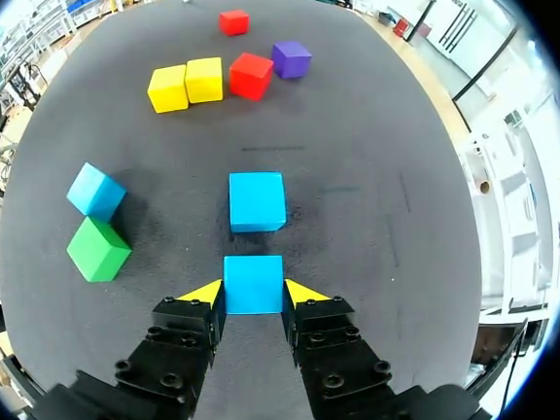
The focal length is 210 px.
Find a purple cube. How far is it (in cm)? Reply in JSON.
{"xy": [290, 56], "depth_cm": 15.6}
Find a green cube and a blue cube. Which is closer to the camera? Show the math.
Green cube: pixel (95, 249), depth ≈ 9.1 cm
Blue cube: pixel (256, 192), depth ≈ 11.3 cm
Depths: 9.1 < 11.3
Closer: green cube
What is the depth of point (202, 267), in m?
0.13
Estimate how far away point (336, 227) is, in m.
0.14
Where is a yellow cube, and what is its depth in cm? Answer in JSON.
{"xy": [167, 87], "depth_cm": 13.1}
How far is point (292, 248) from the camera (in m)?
0.14
